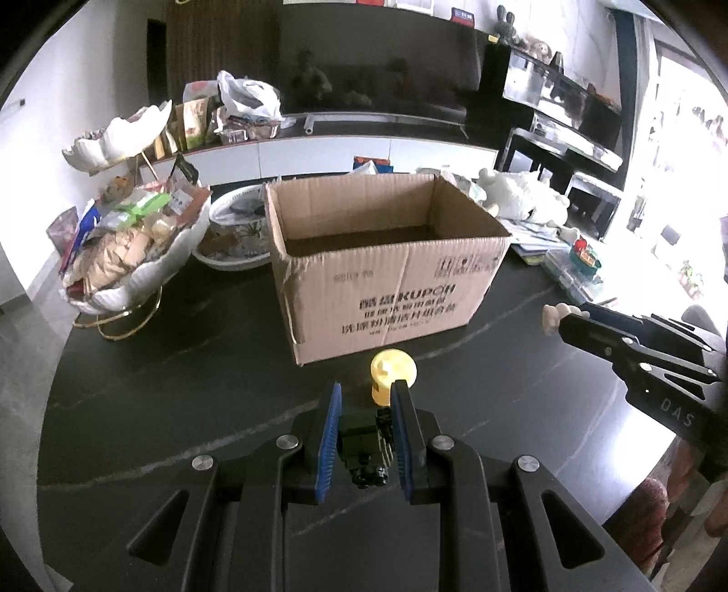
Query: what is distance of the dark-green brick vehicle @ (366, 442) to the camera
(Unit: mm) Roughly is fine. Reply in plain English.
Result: Its depth is about 108mm.
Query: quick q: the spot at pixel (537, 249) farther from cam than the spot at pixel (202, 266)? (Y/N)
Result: Y
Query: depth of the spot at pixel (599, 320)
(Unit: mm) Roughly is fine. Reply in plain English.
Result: About 138mm from the camera.
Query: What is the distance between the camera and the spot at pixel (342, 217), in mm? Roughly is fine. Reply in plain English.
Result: The depth is 325mm.
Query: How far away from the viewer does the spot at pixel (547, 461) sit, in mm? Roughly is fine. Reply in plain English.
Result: Roughly 242mm from the viewpoint.
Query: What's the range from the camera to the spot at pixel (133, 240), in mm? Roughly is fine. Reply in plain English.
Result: The spot at pixel (133, 240) sits about 250mm away.
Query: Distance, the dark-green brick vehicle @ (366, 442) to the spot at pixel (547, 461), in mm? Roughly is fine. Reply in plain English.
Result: Estimated: 274mm.
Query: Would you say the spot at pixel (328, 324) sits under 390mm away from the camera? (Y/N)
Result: Y
